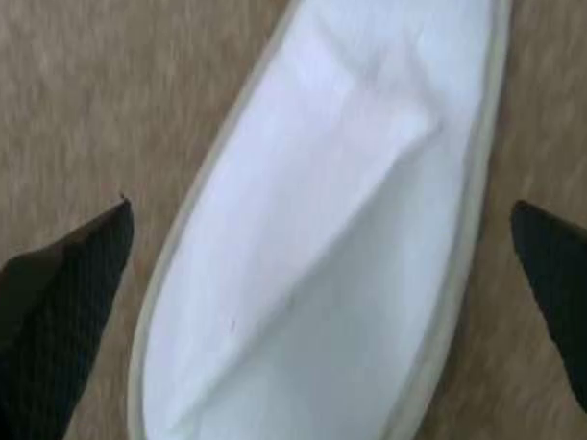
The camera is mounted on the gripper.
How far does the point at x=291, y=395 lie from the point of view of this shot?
Around 15.3 cm.

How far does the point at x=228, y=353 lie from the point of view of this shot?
Around 15.7 cm.

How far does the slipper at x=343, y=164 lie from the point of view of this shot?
Around 17.0 cm.

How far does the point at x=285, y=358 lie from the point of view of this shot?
Around 15.5 cm.

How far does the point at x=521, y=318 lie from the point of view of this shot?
Around 16.0 cm.

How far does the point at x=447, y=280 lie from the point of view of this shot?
Around 16.3 cm.

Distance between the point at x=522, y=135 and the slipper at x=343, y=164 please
Around 6.8 cm.

